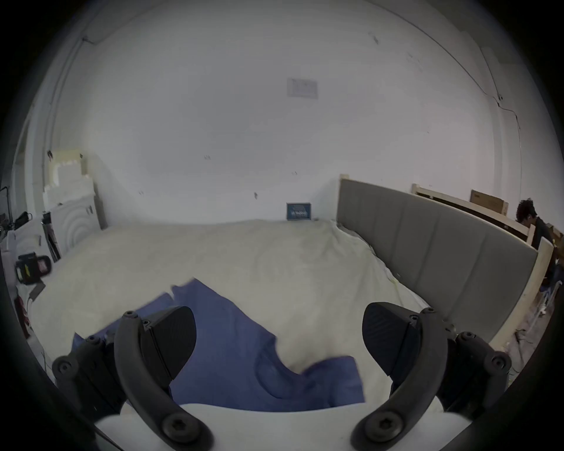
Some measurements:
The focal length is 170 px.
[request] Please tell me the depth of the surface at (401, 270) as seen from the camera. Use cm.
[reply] 47.8 cm
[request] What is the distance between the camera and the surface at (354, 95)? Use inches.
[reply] 36.9 in
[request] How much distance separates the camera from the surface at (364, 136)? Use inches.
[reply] 41.5 in
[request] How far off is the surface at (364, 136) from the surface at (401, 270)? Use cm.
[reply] 104.0 cm
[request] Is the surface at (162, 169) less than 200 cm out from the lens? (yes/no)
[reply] yes
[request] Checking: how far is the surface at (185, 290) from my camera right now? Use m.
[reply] 0.461 m
